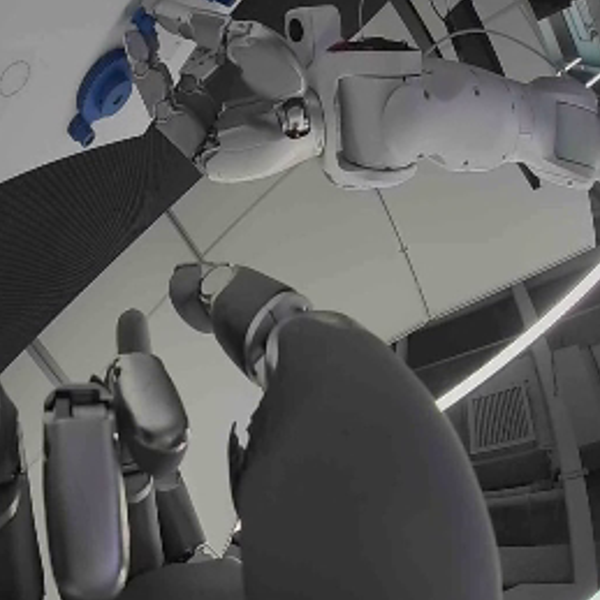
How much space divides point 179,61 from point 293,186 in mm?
1200

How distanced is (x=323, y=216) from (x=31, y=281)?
1.275 metres

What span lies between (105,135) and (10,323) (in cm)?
37.3

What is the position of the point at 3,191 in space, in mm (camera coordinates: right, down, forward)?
(-257, -98, 192)

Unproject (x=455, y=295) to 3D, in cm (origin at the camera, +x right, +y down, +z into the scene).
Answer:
(81.4, -4.5, 157.1)

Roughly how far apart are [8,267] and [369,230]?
142.9 centimetres

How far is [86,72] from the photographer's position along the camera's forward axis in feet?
0.620

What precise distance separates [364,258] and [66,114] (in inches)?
56.24

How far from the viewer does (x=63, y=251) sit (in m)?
0.435

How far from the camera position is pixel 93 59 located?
185 mm

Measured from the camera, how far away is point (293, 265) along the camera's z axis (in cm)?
149.6

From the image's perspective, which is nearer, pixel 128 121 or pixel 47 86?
pixel 47 86

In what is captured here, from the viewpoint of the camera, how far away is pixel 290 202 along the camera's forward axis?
1.486 m

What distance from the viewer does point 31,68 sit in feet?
0.434

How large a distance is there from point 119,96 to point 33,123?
78 millimetres

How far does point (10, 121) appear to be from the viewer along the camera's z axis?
14.4 cm

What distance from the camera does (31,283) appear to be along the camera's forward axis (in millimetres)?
389

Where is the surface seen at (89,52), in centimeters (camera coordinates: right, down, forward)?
(-14.1, -16.0, 17.4)

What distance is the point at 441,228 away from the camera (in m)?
1.501
